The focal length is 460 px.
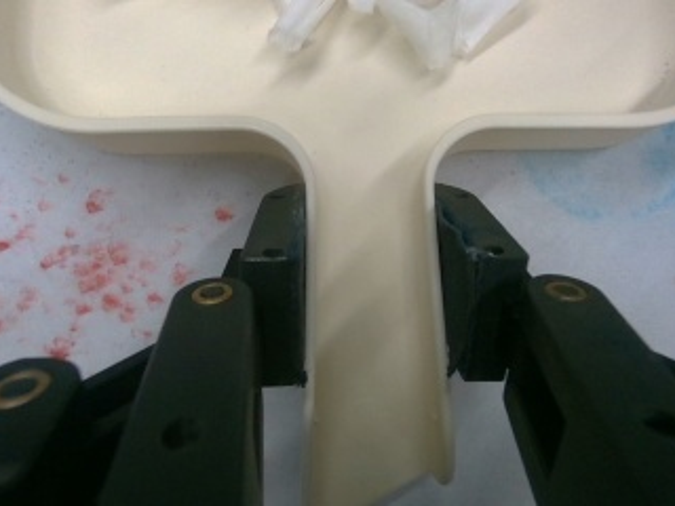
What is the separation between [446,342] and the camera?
8.3cm

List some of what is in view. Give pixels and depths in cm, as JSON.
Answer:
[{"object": "handle", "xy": [374, 317], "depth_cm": 9.5}]

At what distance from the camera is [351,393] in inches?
3.61

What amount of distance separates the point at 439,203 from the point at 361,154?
0.080 feet

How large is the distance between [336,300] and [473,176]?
0.147 feet

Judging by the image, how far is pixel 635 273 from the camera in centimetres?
11.1

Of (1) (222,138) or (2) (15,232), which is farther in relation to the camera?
(2) (15,232)

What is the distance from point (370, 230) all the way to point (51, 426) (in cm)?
6.9

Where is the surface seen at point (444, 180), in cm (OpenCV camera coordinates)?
(2.5, -1.7, 10.6)

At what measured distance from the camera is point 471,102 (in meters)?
0.105

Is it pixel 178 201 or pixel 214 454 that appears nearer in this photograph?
pixel 214 454

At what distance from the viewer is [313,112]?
0.344 ft

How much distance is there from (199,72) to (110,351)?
2.73 inches

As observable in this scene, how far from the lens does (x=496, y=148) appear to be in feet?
0.344

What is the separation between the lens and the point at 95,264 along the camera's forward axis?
113mm

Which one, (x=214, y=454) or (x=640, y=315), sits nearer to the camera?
(x=214, y=454)

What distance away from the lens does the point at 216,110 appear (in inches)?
4.16

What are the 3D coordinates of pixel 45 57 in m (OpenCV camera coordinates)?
(-0.069, -0.046, 0.107)
